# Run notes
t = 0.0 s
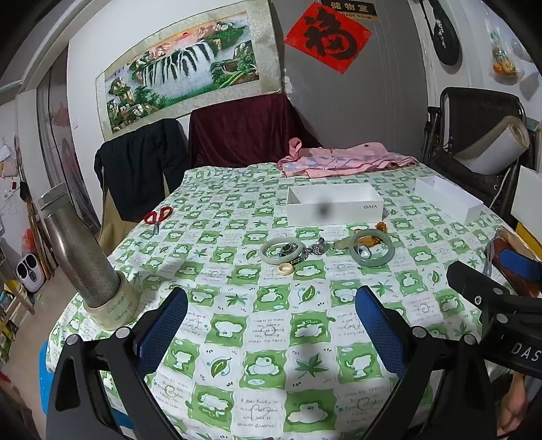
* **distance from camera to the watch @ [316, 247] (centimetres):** 32.1
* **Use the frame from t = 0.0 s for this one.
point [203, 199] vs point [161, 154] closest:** point [203, 199]
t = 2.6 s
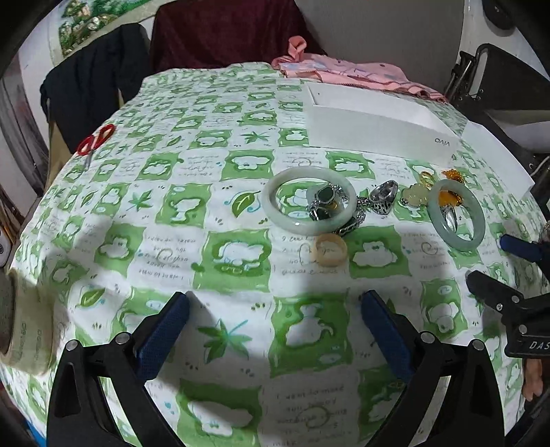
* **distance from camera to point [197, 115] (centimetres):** 25.4
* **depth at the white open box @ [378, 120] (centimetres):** 16.5
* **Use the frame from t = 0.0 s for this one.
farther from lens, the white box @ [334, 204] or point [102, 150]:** point [102, 150]
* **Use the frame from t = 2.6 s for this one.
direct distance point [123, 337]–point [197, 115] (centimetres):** 29.1
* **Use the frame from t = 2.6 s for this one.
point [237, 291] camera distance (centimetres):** 11.5
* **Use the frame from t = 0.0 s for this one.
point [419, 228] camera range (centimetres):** 32.4
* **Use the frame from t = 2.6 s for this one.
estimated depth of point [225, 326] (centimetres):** 10.3
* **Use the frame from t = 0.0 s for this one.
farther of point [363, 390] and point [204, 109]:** point [204, 109]
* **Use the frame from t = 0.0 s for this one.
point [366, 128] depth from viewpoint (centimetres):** 86.8
